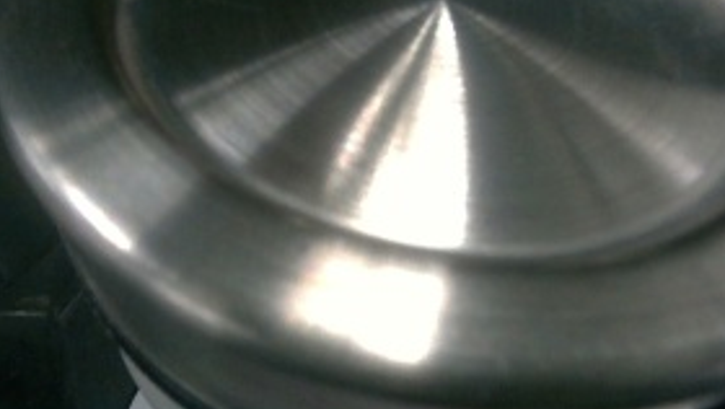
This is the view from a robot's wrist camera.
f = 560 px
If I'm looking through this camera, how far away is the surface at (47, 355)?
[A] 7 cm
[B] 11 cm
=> A
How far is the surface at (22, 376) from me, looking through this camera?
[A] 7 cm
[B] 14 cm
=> A
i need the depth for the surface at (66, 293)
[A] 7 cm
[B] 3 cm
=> A
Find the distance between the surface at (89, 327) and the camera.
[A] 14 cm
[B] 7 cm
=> B
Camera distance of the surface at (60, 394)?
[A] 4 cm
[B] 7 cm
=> B
